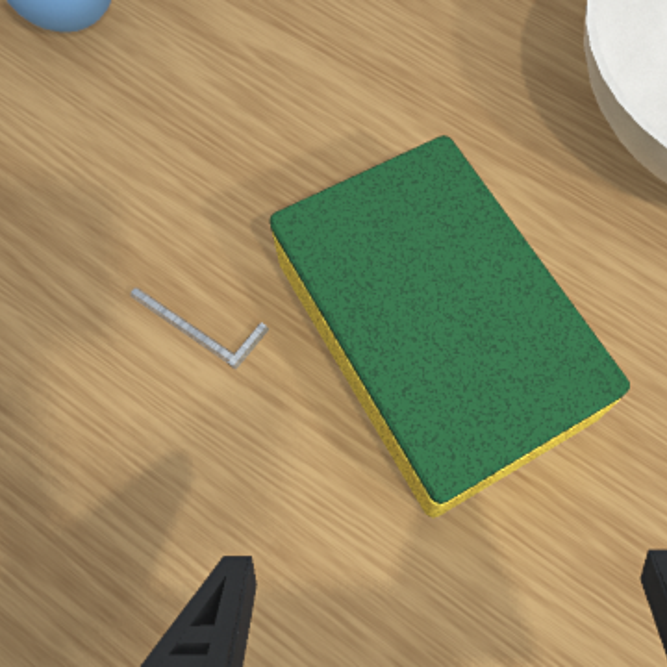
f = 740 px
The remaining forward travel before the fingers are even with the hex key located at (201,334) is 0.108 meters.
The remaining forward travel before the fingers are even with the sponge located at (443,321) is 0.088 meters.
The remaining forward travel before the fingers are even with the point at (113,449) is 0.079 meters.
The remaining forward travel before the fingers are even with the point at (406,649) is 0.034 meters.
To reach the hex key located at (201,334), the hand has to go left.
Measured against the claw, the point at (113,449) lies left.
